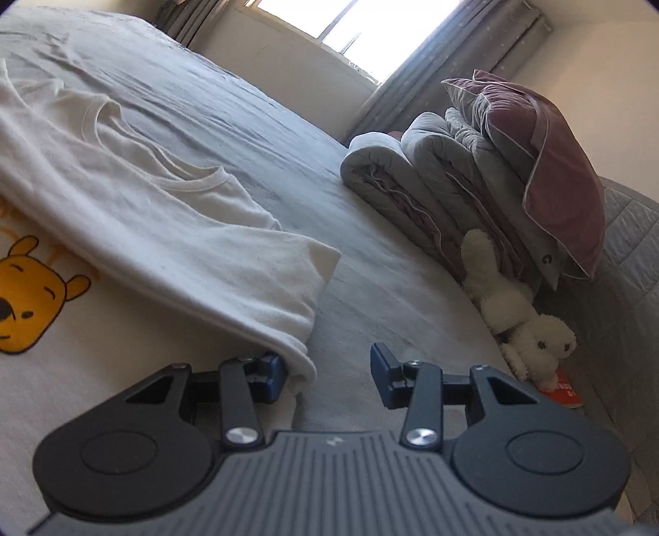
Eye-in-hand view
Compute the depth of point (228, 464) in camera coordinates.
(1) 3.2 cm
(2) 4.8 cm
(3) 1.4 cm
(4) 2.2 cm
(2)
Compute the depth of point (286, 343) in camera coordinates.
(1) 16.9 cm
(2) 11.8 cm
(2)
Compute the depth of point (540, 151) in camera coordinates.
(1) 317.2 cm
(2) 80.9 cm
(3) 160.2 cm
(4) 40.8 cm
(4)
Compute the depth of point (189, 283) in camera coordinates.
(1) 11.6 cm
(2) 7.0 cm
(1)
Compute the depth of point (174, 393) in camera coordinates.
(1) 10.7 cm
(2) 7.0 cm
(2)
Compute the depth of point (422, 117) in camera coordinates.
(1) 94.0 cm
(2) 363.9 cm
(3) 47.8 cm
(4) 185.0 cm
(1)
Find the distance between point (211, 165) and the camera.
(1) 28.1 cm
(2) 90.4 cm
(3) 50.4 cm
(1)
